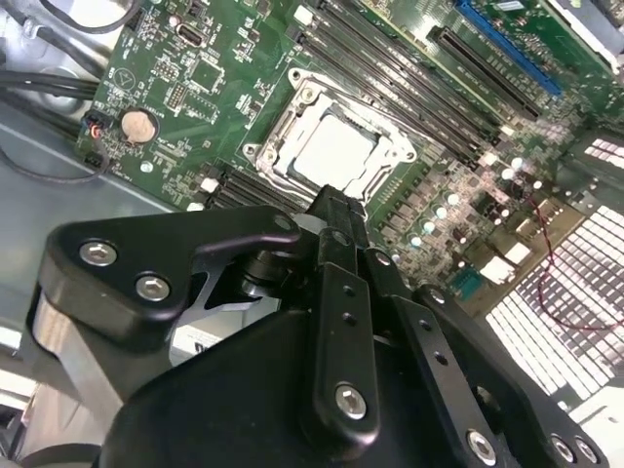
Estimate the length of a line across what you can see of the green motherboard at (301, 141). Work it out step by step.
True size: about 32.4 cm
Opposite edges: (104, 141), (574, 141)
Size in pixels = 574 - 104 = 470 px
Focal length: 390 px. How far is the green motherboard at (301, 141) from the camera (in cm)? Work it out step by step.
Distance from the camera = focal length * true size / size in pixels = 390 * 32.4 / 470 = 26.9 cm
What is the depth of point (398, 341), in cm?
9.3
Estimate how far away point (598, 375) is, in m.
0.212
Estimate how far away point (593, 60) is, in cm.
18.1
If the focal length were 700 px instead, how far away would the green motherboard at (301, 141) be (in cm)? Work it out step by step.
Distance from the camera = focal length * true size / size in pixels = 700 * 32.4 / 470 = 48.3 cm
